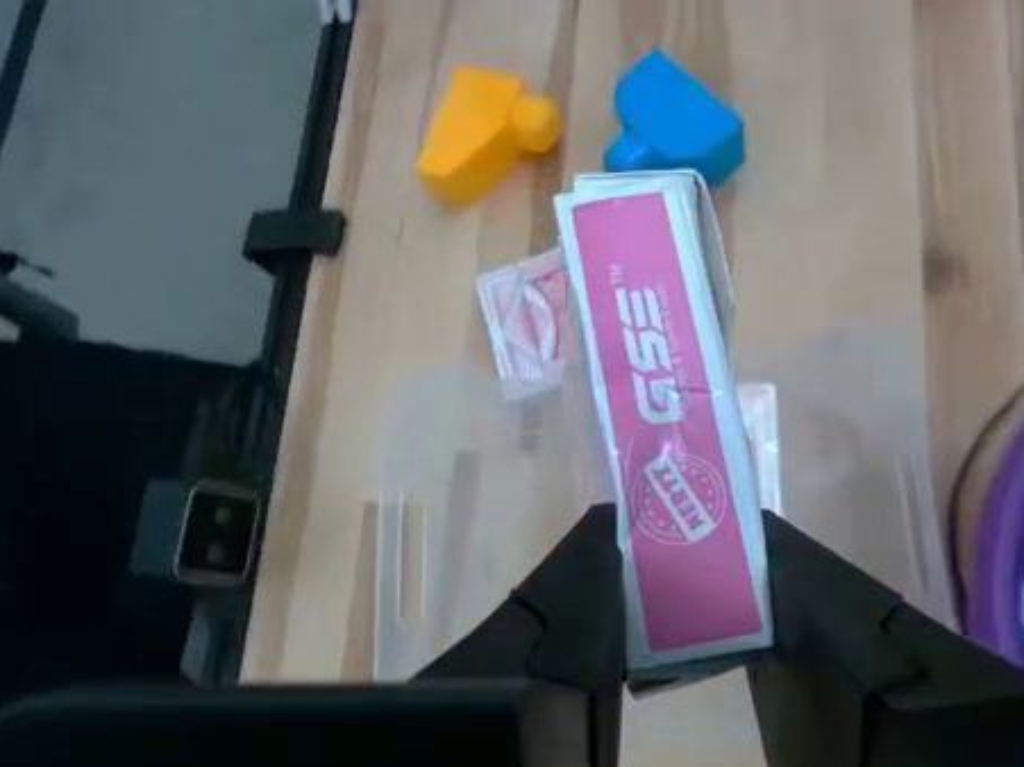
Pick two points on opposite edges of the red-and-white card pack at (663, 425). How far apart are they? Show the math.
Actual size ≈ 1.7 cm
Opposite edges: (602, 435), (741, 413)
Apparent size = √((741 − 602)² + (435 − 413)²) = 141 px
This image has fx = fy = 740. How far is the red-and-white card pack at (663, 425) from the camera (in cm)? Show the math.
Depth = focal length × actual size ÷ apparent size = 740 × 1.7 ÷ 141 = 8.9 cm
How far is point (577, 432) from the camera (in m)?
0.35
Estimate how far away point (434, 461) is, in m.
0.36
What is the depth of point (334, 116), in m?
0.43
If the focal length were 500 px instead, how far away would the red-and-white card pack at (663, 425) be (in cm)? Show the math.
Depth = focal length × actual size ÷ apparent size = 500 × 1.7 ÷ 141 = 6.0 cm
